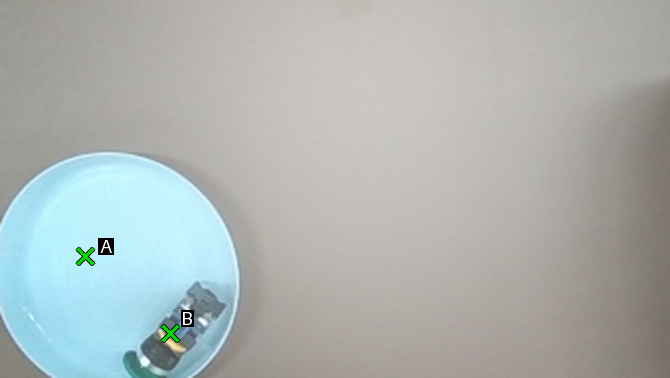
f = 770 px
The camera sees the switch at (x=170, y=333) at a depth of 0.544m.
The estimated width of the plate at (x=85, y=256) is 0.188m.
